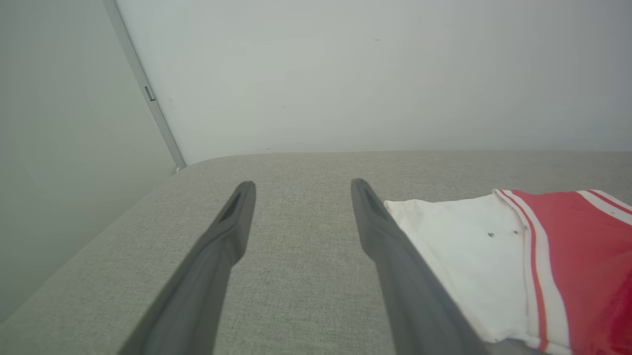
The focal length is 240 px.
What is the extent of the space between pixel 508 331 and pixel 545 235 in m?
0.105

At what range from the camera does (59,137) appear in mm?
425

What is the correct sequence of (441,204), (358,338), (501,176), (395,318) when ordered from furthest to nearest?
(501,176) > (441,204) > (358,338) > (395,318)

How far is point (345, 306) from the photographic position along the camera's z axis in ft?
0.584

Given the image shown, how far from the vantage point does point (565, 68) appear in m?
0.428

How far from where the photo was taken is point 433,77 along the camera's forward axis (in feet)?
1.587

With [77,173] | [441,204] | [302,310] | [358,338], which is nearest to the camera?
[358,338]

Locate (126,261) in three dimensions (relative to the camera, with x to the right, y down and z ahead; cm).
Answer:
(-20.2, 9.9, 25.3)

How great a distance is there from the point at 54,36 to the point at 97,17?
105 mm

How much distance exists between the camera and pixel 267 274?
211mm

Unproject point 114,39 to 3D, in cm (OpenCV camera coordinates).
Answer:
(-44.2, -28.8, 51.4)

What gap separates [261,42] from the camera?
51.2 cm

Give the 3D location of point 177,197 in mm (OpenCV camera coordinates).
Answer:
(-201, 42, 354)

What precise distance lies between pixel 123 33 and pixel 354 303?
2.357 ft

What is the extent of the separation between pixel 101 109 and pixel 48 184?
0.180 meters

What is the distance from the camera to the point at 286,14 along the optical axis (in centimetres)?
47.6

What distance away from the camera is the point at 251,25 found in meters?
0.498

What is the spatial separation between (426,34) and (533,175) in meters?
0.314

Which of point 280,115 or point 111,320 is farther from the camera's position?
point 280,115

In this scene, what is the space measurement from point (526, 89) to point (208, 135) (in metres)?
0.736

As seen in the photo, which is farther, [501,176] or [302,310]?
[501,176]

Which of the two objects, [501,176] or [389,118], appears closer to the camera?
[501,176]

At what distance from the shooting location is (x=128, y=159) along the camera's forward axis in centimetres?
55.7
